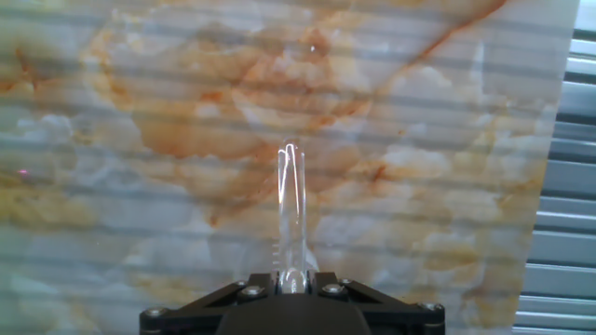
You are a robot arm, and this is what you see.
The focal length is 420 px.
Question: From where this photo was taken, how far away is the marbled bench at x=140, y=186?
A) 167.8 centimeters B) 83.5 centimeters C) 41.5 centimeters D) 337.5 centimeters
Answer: C)

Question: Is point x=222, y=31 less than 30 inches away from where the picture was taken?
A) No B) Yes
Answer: B)

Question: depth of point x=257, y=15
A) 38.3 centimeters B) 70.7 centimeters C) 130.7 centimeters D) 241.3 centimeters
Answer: A)

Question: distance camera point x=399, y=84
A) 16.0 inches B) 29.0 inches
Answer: A)

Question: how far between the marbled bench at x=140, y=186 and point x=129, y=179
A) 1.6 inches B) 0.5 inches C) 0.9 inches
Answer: B)

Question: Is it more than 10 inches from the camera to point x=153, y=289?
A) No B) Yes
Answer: B)

